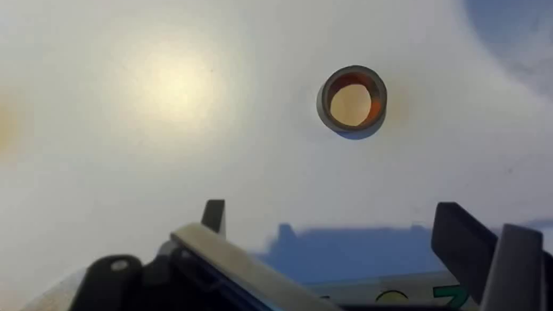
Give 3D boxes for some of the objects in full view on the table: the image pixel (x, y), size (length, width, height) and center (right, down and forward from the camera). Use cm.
1. brown ring: [366, 76]; [4.8, 4.5, 2.4]; [5.2, -3.9, 28.8] cm

